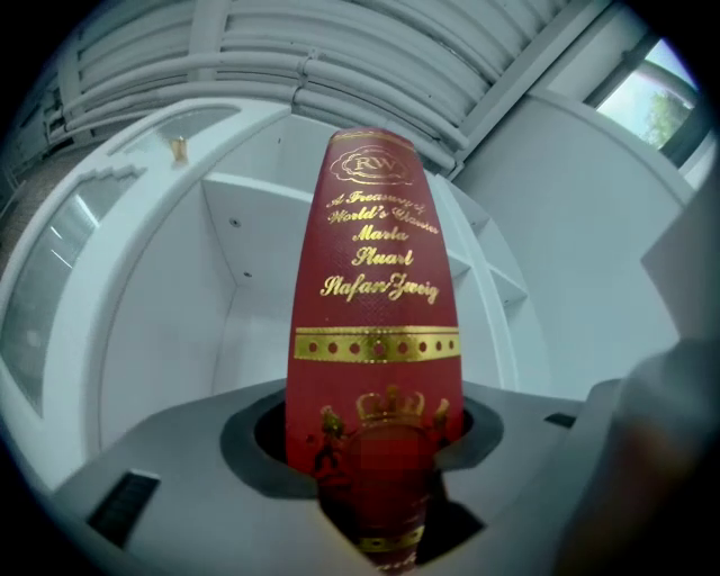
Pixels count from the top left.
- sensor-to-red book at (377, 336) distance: 6 cm.
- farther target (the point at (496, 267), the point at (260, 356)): The point at (496, 267).
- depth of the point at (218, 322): 24 cm.
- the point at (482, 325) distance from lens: 22 cm.
